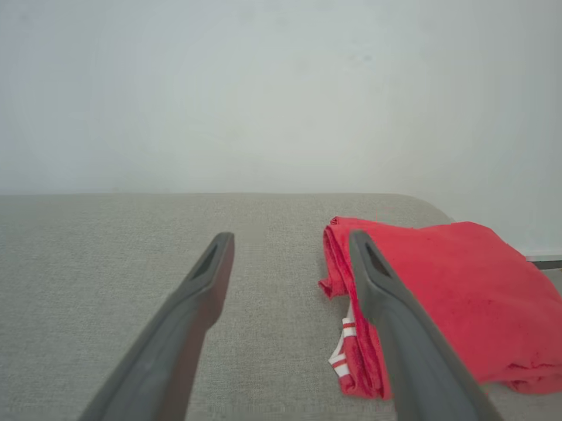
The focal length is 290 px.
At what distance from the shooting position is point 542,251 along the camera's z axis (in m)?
0.742

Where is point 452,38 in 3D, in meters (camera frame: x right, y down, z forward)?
(0.305, -0.307, 0.501)

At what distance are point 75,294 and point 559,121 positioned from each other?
2.915 ft

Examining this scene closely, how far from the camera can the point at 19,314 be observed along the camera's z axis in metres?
0.239

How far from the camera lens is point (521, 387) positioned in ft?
0.640

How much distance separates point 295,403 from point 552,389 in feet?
0.669

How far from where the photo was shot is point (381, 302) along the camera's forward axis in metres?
0.079

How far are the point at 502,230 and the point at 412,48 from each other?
52.2 cm

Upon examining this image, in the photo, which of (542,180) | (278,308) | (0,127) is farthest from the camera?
(542,180)

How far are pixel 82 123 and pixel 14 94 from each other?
114 mm

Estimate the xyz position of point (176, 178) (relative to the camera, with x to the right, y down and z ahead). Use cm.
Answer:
(-21.3, -6.6, 60.7)

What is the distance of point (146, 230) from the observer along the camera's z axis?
1.151 ft

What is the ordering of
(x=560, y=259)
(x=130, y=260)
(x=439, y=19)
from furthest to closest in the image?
(x=560, y=259)
(x=439, y=19)
(x=130, y=260)

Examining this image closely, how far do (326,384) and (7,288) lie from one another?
296 mm

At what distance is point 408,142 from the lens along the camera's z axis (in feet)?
1.929

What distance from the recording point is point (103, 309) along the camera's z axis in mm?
248

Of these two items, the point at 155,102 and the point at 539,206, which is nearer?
the point at 155,102

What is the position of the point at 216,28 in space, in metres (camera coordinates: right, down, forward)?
(-0.103, -0.294, 0.488)

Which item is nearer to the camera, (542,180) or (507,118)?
(507,118)

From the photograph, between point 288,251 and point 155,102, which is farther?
point 155,102

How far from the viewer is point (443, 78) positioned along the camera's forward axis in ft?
1.743

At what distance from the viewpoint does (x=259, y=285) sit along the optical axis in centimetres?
27.9

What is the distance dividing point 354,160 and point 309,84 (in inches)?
6.82
